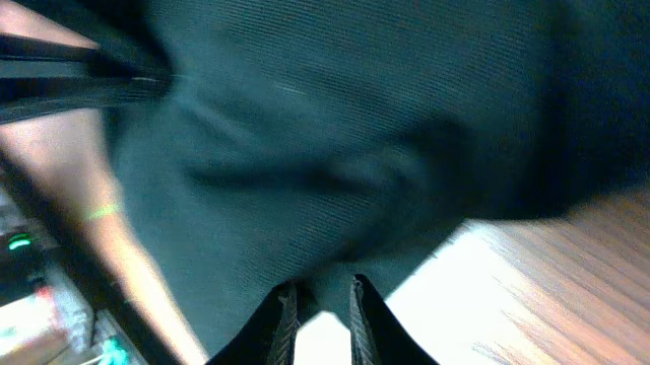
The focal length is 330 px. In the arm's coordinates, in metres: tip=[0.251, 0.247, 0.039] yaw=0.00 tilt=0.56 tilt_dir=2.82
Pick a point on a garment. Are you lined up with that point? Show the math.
Garment: at (360, 122)
Going straight down, the gripper lands at: (378, 244)
Gap right in the picture ≈ -0.009 m
Gap up in the picture ≈ 0.048 m
Picture right, in the arm's axes = (cos(yaw), sin(yaw)) = (cos(0.00), sin(0.00)) = (1.000, 0.000)
Picture up, in the arm's axes = (-sin(yaw), cos(yaw)) = (0.000, 1.000)
Move = gap right × picture right + gap up × picture up = -0.009 × (1.000, 0.000) + 0.048 × (0.000, 1.000) = (-0.009, 0.048) m
Goal = tip + move = (0.251, 0.247) + (-0.009, 0.048) = (0.242, 0.295) m
Distance to move = √((-0.009)² + 0.048²) = 0.049 m
Lined up (within 0.02 m)? 0.049 ≥ 0.02, so no
